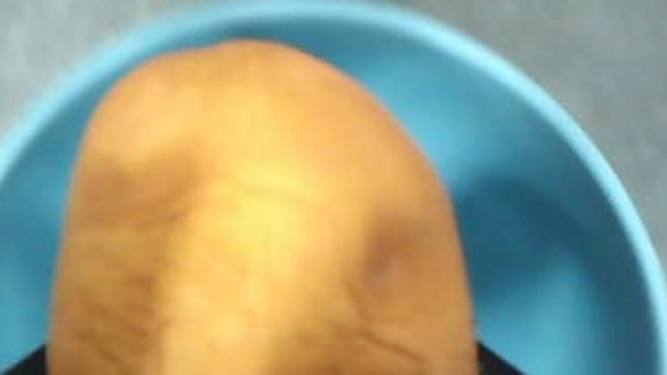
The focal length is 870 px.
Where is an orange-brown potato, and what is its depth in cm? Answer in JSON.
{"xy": [265, 362], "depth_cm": 8.7}
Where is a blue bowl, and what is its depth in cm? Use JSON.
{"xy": [571, 290], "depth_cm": 15.2}
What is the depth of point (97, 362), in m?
0.095
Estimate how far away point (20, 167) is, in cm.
15.1
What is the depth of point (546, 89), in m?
0.192
